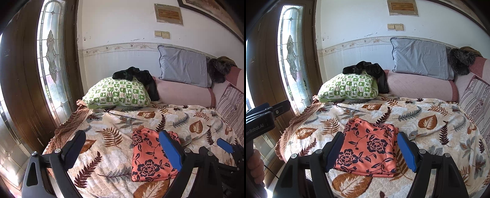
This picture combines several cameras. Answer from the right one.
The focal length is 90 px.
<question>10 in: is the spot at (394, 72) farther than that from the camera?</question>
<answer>yes</answer>
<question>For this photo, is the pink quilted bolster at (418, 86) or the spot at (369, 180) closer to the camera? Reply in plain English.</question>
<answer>When the pink quilted bolster at (418, 86) and the spot at (369, 180) are compared by distance to the camera, the closer is the spot at (369, 180).</answer>
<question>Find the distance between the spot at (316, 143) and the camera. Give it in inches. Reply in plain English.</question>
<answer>The spot at (316, 143) lies at roughly 15.2 in from the camera.</answer>
